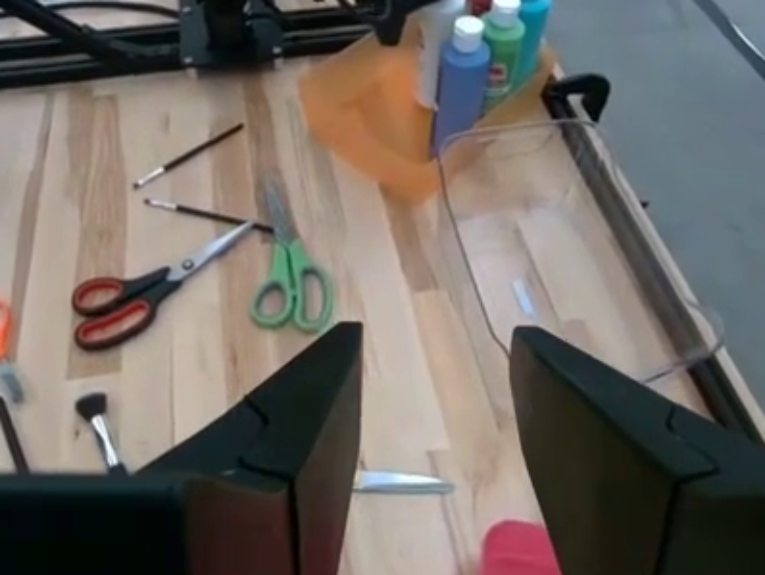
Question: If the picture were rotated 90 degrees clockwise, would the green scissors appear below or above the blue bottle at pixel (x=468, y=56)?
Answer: above

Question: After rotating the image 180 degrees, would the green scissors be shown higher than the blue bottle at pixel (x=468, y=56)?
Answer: yes

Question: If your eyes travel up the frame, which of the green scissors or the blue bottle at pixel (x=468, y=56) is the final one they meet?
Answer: the blue bottle

